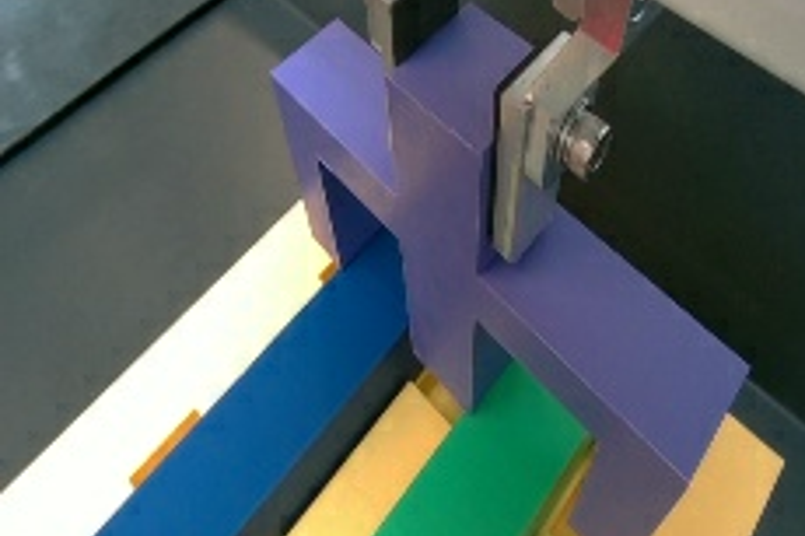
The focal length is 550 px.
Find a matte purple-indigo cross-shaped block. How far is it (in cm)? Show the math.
Pixel: (407, 152)
Opposite edges: (328, 30), (696, 471)
Span in pixels = sqrt((696 - 328)^2 + (471 - 30)^2) = 574 px
Physical span: about 15.5 cm
Distance from the camera = focal length * physical span / span in pixels = 550 * 15.5 / 574 = 14.9 cm
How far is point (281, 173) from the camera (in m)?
0.368
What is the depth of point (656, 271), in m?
0.307
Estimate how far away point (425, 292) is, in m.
0.176
